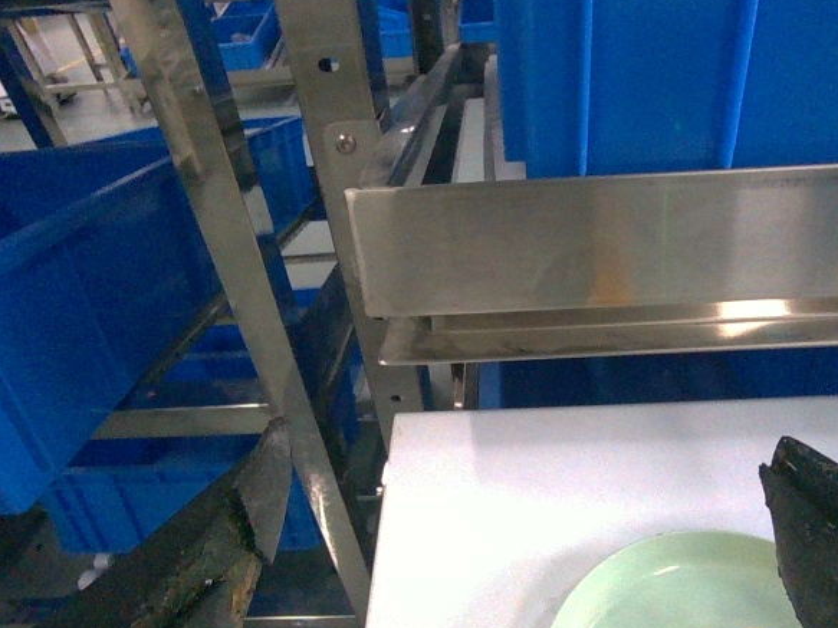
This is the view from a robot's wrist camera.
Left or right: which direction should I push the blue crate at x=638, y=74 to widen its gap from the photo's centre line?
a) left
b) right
b)
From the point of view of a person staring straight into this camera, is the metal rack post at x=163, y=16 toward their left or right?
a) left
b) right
b)
